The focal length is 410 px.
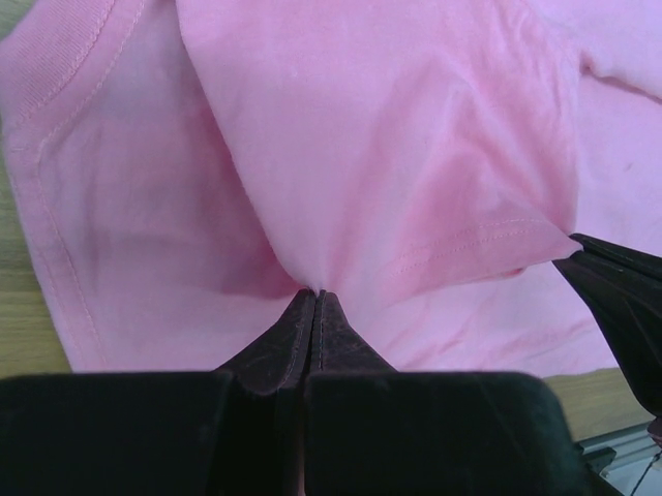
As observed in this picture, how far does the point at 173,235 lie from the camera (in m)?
0.16

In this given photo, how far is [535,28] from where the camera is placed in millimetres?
195

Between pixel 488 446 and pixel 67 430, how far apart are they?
32mm

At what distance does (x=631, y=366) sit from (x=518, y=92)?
136 millimetres

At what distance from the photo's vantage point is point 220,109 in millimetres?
146

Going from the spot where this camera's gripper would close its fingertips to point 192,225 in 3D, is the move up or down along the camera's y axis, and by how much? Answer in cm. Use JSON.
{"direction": "up", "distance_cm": 2.7}

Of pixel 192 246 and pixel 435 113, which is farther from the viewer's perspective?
pixel 435 113

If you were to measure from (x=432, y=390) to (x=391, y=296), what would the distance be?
0.19 metres

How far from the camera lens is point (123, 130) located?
13.7cm

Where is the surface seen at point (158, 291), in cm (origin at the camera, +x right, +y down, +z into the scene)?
(-7.3, 1.6, 16.7)

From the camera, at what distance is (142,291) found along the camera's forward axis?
164 millimetres

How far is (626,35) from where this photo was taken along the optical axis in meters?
0.24

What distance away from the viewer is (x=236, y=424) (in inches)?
1.69

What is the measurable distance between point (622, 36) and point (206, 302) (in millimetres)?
280

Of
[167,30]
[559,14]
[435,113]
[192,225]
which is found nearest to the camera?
[167,30]

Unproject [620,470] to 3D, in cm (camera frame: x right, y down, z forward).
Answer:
(44.2, 33.5, 61.9)

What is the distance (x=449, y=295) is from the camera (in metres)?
0.25

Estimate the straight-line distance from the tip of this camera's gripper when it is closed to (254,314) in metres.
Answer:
0.05

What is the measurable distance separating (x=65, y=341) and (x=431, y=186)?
175 millimetres

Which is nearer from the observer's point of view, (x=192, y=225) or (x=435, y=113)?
(x=192, y=225)

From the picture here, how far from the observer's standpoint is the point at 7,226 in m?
0.14

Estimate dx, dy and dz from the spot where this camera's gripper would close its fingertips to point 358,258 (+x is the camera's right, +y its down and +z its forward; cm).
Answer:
(1.8, -1.4, 4.5)

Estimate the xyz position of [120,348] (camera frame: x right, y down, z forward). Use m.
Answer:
(-0.090, 0.040, 0.169)

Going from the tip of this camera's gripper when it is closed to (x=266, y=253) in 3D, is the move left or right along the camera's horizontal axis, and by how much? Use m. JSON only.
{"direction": "left", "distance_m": 0.024}

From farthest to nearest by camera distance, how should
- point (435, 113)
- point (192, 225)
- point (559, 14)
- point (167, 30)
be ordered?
point (559, 14) → point (435, 113) → point (192, 225) → point (167, 30)

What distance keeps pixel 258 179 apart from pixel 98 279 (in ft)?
0.24

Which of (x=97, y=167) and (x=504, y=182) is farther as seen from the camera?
(x=504, y=182)
